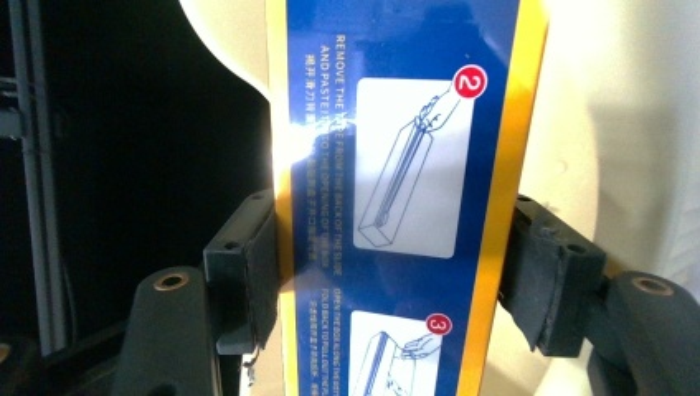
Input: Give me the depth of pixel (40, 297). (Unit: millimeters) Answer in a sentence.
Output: From where the picture was taken, pixel (40, 297) is about 718 millimetres away.
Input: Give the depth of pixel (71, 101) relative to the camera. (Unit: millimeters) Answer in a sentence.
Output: Relative to the camera, pixel (71, 101) sits at a depth of 678 millimetres.
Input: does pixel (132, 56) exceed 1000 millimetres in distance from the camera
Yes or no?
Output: No.
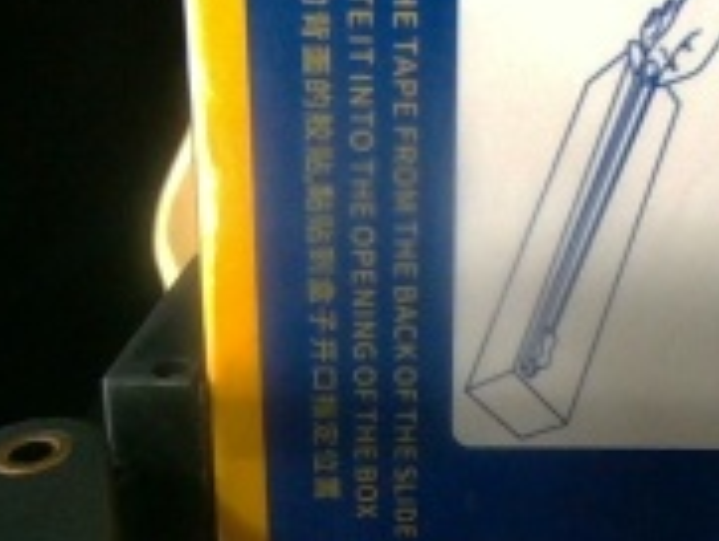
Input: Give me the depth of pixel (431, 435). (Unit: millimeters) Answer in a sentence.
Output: From where the picture was taken, pixel (431, 435) is about 74 millimetres away.
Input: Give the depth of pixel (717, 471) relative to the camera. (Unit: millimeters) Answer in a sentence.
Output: Relative to the camera, pixel (717, 471) sits at a depth of 73 millimetres.
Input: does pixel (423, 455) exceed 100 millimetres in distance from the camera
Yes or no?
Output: No.
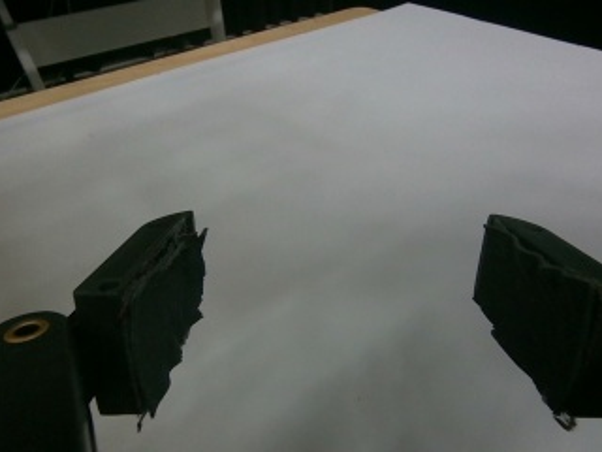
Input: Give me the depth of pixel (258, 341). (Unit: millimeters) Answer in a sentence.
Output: From where the picture was taken, pixel (258, 341) is about 194 millimetres away.
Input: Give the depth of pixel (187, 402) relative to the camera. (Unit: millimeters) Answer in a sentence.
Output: Relative to the camera, pixel (187, 402) sits at a depth of 173 millimetres.
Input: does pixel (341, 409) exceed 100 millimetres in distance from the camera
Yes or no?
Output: Yes.
